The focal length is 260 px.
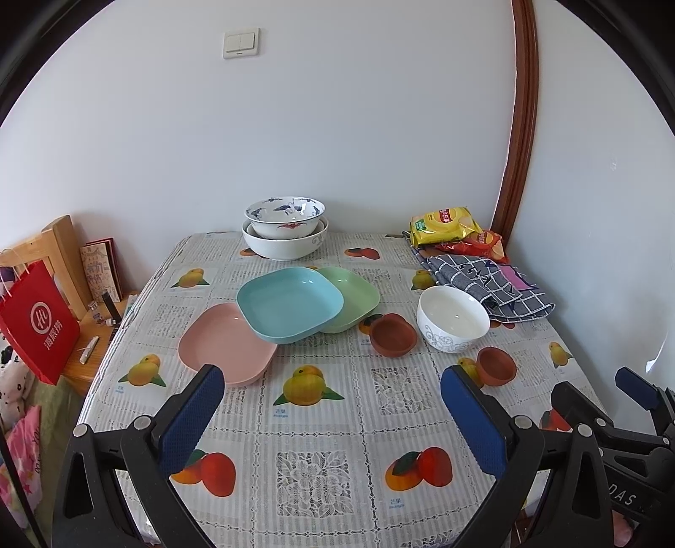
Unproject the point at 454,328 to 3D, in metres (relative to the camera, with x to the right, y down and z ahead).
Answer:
(0.204, 0.058, 0.400)

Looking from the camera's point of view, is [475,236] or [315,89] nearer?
[315,89]

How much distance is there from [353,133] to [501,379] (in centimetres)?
62.1

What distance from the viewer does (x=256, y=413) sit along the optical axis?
282mm

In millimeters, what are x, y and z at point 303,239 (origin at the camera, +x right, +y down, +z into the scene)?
(-58, -106, 499)

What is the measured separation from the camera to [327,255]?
588 millimetres

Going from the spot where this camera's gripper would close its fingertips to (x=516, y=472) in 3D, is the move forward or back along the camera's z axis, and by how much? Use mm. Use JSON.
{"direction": "back", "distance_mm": 87}

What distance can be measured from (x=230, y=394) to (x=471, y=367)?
1.153ft

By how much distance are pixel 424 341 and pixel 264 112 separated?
2.031 ft

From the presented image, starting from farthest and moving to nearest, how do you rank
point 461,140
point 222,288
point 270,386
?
point 461,140 → point 222,288 → point 270,386

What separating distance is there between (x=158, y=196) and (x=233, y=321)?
0.499m

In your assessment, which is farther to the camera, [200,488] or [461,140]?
[461,140]

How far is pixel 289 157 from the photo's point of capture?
583 mm

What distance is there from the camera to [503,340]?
40.1 centimetres

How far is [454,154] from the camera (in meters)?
0.607

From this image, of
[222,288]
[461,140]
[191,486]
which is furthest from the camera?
[461,140]

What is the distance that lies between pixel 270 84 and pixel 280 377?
640 millimetres

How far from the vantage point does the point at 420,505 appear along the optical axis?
0.647ft

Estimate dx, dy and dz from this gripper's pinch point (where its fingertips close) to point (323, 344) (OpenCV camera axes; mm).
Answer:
(-13, 41, 252)

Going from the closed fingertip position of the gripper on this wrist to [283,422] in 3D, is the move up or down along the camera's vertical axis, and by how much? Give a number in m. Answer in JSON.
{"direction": "down", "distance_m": 0.118}

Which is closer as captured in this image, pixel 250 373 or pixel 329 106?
pixel 250 373

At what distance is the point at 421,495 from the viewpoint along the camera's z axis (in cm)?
20.8

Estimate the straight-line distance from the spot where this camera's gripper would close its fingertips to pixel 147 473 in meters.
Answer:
0.102

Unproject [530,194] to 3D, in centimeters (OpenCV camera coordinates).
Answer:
(60.6, -30.6, 58.3)

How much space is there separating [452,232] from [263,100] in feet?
1.872

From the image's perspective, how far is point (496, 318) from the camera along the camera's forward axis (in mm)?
421

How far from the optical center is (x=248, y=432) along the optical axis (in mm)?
261
